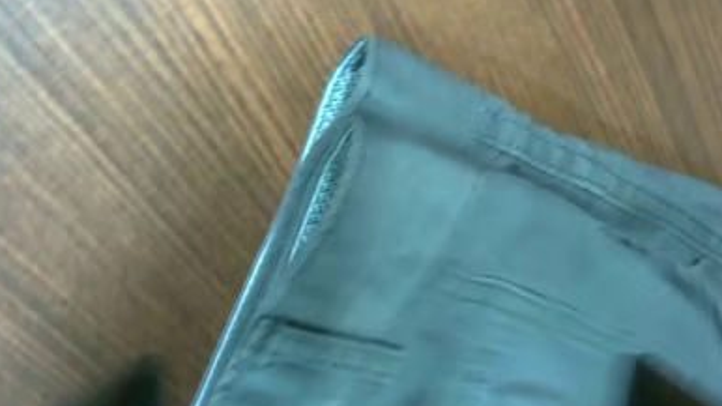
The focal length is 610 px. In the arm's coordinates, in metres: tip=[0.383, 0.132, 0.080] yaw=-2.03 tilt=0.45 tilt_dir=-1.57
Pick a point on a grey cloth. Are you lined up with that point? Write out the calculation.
Grey cloth: pixel (490, 261)
Spot straight below the gripper: (269, 209)
Error right in the picture ≈ 0.076 m
Error up in the picture ≈ -0.027 m
Picture right, in the arm's axes = (cos(yaw), sin(yaw)) = (cos(-2.03), sin(-2.03)) = (-0.443, -0.896)
Picture up, in the arm's axes = (-sin(yaw), cos(yaw)) = (0.896, -0.443)
Move = error right × picture right + error up × picture up = 0.076 × (-0.443, -0.896) + (-0.027) × (0.896, -0.443) = (-0.058, -0.056) m
New position = tip + move = (0.383, 0.132) + (-0.058, -0.056) = (0.325, 0.076) m
Distance to move = √((-0.058)² + (-0.056)²) = 0.081 m
Lined up (within 0.02 m)? 0.081 ≥ 0.02, so no
